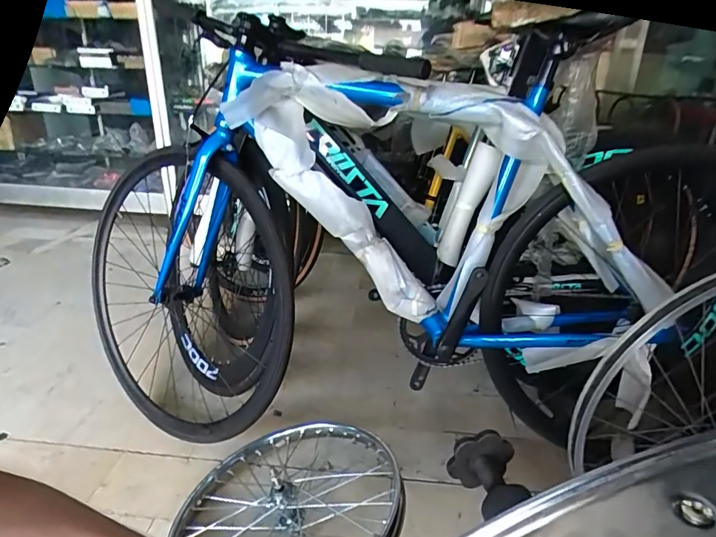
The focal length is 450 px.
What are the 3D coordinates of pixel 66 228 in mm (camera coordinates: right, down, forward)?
(-1442, -199, 2244)

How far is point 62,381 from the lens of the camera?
1.225 meters

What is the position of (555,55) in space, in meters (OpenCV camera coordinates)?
(0.334, -0.359, 0.767)

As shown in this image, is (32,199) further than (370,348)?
Yes

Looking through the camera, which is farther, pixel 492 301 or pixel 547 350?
pixel 492 301

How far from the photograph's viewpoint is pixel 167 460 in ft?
3.299

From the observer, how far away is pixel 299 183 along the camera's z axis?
0.877 meters

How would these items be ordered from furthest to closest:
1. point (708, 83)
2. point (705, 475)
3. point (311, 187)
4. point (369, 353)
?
point (708, 83) → point (369, 353) → point (311, 187) → point (705, 475)

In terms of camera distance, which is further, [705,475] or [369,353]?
[369,353]

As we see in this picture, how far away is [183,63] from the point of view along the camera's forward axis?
2.267 m

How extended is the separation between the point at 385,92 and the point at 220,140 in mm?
343

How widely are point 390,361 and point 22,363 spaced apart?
3.534 ft

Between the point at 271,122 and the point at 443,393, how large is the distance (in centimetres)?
84.0

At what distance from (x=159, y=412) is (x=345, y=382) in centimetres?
46.5

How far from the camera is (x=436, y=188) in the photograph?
1679 mm

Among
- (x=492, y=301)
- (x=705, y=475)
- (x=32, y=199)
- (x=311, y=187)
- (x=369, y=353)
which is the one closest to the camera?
(x=705, y=475)

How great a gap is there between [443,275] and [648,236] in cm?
50.9

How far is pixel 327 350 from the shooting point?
53.92 inches

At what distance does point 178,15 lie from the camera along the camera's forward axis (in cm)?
221.4

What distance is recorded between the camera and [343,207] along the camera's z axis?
0.872 m

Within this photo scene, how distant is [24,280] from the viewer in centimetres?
183.8

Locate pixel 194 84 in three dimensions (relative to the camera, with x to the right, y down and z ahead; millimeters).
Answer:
(-829, -930, 2296)

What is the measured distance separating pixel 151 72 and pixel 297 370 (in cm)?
161.0
